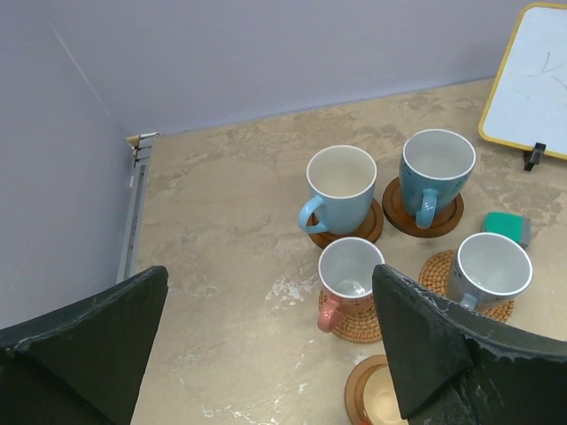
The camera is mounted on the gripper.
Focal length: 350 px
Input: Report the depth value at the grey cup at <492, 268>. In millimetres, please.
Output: 384mm
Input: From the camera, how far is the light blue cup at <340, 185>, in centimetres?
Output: 46.8cm
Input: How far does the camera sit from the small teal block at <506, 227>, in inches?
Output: 17.3in
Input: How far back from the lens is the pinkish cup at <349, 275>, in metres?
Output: 0.423m
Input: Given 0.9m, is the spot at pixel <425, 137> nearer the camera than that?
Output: yep
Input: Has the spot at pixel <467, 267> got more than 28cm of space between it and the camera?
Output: yep
